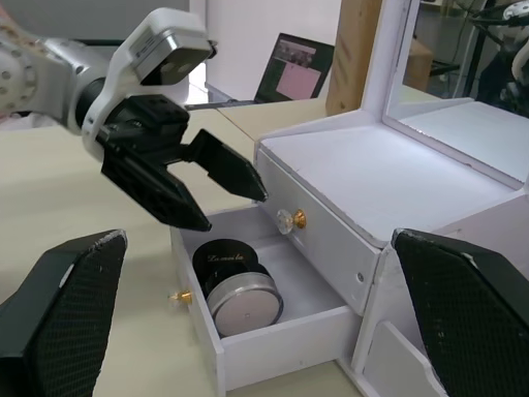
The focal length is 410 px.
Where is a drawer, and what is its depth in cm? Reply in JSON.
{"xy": [315, 331], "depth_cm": 26.8}
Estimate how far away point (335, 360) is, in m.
0.29
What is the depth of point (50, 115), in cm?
31.0
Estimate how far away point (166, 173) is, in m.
0.26
